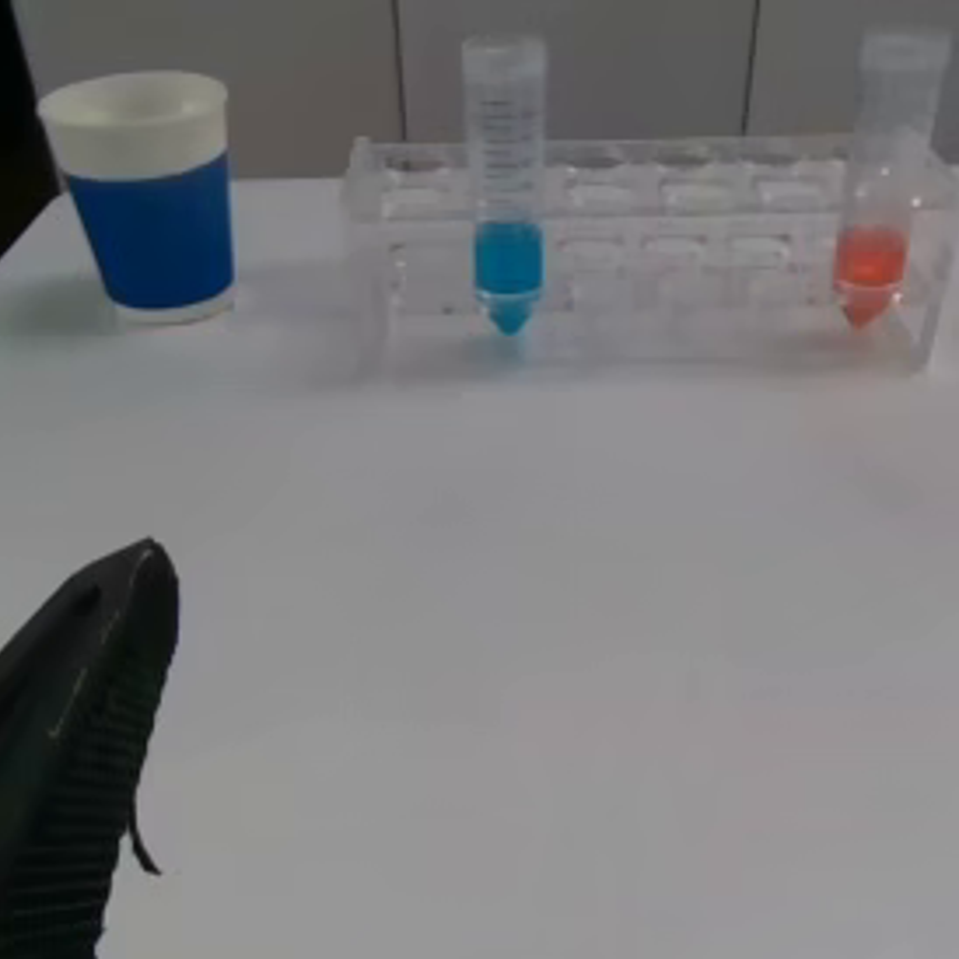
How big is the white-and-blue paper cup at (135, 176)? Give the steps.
Actual size: about 10.6 cm
Endpoints: (131, 75), (142, 320)
Size in pixels = sqrt((142 - 131)^2 + (320 - 75)^2) = 245 px
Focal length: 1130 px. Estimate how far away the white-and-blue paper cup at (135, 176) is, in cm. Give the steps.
Depth = focal length * actual size / size in pixels = 1130 * 10.6 / 245 = 48.9 cm
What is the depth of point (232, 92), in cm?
121.9
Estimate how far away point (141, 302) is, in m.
0.51
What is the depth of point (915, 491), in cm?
39.8
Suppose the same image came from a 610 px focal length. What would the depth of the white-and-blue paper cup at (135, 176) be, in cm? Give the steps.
Depth = focal length * actual size / size in pixels = 610 * 10.6 / 245 = 26.4 cm
